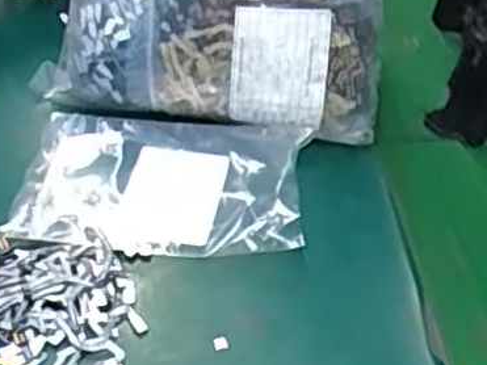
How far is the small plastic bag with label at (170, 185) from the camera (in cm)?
43.5
